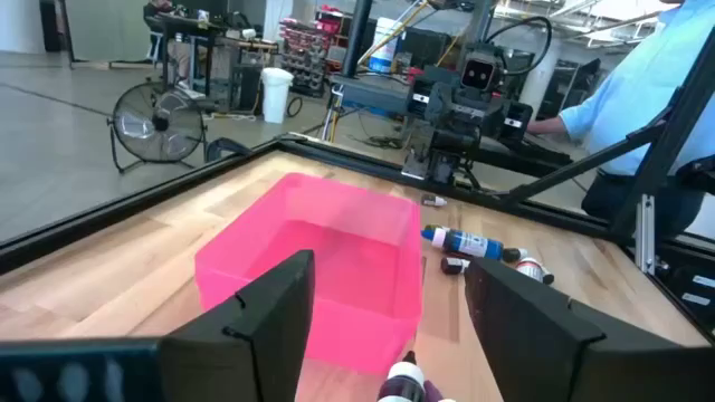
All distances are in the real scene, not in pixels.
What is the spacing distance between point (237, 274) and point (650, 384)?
0.34 m

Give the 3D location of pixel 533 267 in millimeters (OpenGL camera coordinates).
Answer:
(210, -76, -436)

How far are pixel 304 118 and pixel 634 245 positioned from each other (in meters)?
3.07

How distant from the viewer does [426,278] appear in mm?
426

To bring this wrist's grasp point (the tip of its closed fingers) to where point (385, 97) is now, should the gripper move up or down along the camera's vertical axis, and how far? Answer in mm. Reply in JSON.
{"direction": "up", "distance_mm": 294}

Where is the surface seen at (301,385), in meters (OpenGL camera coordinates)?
(-0.043, -0.132, -0.262)

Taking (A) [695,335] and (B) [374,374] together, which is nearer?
(B) [374,374]

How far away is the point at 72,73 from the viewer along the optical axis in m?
3.33

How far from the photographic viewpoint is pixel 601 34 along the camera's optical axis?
2.79m

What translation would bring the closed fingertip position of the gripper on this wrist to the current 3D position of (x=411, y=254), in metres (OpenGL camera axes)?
(0.041, -0.031, -0.256)

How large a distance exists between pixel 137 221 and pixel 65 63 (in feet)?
14.41

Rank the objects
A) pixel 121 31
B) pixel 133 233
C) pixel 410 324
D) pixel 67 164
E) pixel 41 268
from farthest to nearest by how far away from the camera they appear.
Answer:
pixel 121 31, pixel 67 164, pixel 133 233, pixel 41 268, pixel 410 324

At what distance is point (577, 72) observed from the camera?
2802 millimetres

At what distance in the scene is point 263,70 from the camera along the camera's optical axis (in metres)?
3.08

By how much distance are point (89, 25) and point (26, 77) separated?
77.3 centimetres

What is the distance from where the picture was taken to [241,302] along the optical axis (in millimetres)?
70

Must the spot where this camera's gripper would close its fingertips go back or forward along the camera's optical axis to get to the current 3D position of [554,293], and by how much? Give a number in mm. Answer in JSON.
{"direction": "back", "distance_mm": 31}

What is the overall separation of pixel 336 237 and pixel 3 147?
2407 mm

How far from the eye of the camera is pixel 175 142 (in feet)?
6.66

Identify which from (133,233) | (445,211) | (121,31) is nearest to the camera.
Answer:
(133,233)

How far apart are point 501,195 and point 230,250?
1.736ft

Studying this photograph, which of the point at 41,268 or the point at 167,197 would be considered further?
the point at 167,197

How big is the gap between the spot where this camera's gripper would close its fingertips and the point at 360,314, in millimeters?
159

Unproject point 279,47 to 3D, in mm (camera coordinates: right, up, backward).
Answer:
(-783, 1526, -3492)

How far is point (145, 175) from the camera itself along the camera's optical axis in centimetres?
199.0

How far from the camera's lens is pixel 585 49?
9.356 ft

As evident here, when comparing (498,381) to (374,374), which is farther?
(374,374)
